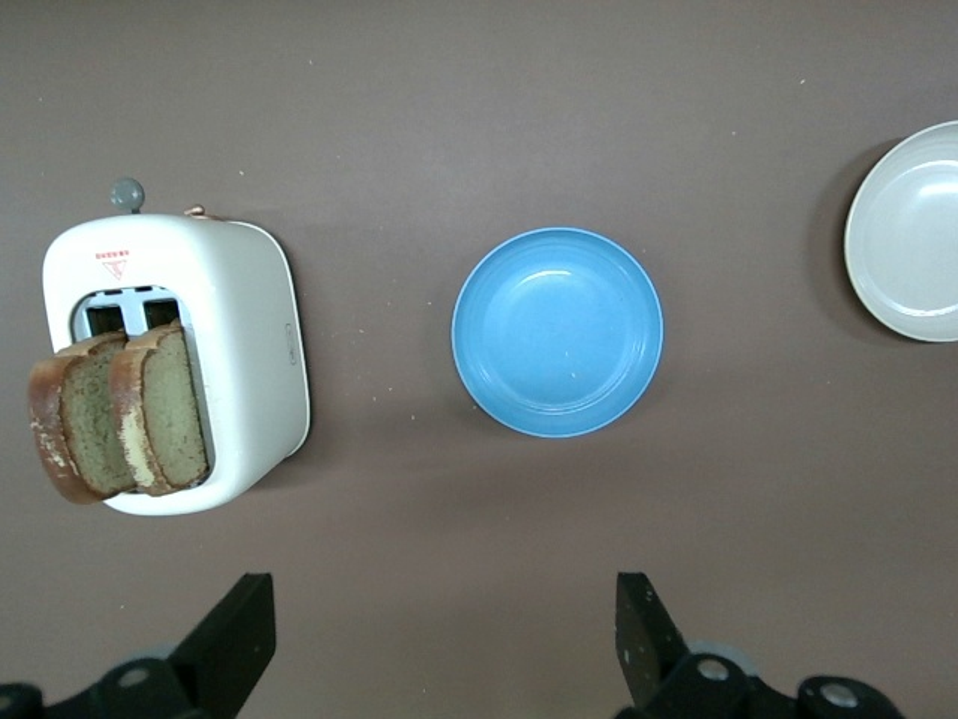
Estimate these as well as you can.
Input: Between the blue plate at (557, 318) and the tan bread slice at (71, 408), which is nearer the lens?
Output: The tan bread slice is closer.
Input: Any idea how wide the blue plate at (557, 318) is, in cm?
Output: Approximately 19.8 cm.
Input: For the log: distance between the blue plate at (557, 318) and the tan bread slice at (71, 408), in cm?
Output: It's about 39.2 cm.
